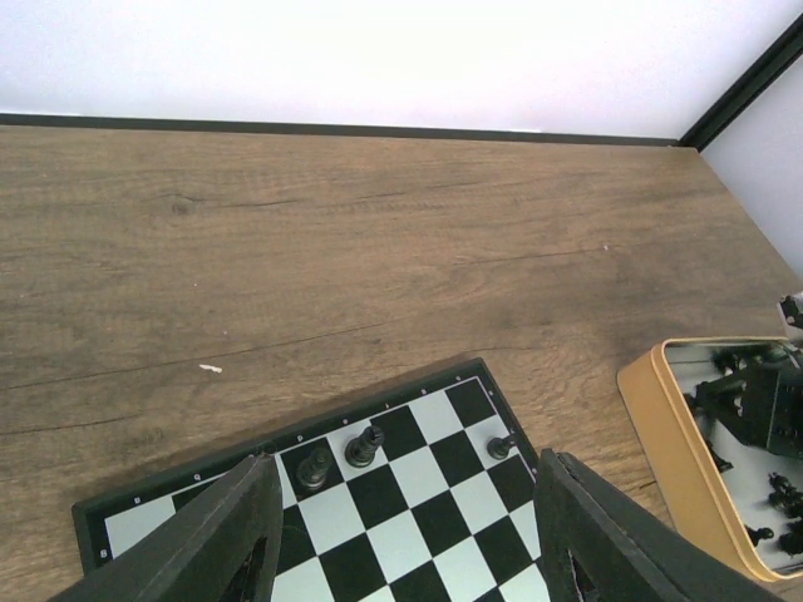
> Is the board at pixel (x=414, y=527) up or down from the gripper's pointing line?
Move down.
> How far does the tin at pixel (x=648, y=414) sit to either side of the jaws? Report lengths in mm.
About 202 millimeters right.
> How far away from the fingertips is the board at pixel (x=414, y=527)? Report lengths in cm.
The board at pixel (x=414, y=527) is 23.6 centimeters away.
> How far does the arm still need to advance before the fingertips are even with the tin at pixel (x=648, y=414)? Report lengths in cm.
That'd be 26.3 centimeters.
